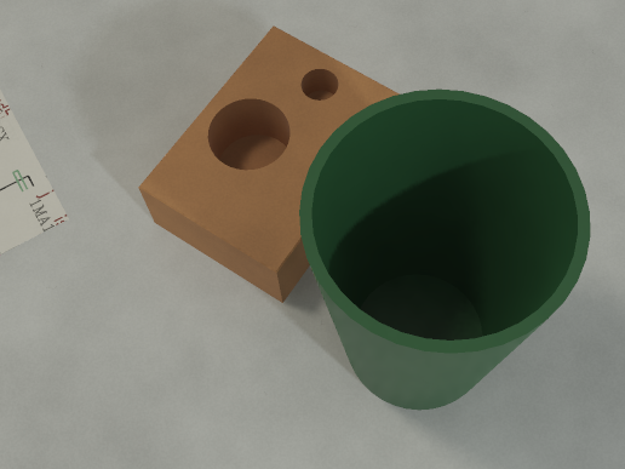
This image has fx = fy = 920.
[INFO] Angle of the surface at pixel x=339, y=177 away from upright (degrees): 6
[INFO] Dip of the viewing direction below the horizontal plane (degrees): 66
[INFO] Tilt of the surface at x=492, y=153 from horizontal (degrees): 84
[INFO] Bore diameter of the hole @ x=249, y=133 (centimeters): 3
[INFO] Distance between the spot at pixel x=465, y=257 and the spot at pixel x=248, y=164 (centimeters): 9
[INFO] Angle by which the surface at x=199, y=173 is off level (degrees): 0
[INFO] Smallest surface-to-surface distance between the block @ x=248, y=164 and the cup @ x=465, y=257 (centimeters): 2
